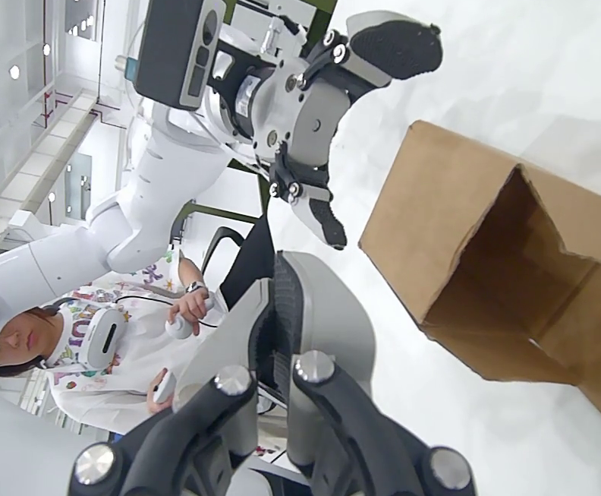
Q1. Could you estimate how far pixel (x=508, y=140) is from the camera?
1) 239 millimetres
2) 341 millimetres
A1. 1) 239 millimetres

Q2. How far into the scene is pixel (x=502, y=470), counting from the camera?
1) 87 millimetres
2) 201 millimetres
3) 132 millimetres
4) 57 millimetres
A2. 2) 201 millimetres

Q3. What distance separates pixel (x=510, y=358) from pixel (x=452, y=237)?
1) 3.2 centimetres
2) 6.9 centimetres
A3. 2) 6.9 centimetres

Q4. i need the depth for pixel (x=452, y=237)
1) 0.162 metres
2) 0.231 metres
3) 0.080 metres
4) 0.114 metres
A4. 1) 0.162 metres

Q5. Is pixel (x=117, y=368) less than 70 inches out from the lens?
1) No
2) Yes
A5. 2) Yes

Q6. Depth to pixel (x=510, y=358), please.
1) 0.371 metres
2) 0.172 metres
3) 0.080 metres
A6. 2) 0.172 metres

